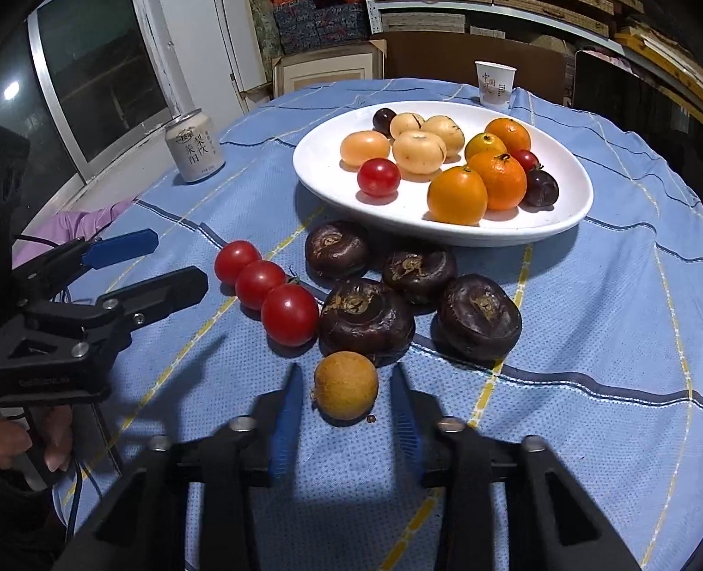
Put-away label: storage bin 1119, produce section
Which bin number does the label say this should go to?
Bin 1119

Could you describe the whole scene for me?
A table covered with a blue cloth holds an assortment of round fruits and vegetables, some on a plate and some loose on the cloth. Gripper jaws reach in from the bottom and the left, while a can and a paper cup stand farther back. Behind the table are a window, a door and cluttered shelves.

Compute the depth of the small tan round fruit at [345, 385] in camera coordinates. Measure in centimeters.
10.4 cm.

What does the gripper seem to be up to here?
It seems to be lining up to pick up one of the pieces of produce on the table.

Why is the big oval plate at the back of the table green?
The oval plate is actually white, not green.

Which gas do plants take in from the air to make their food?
Carbon dioxide

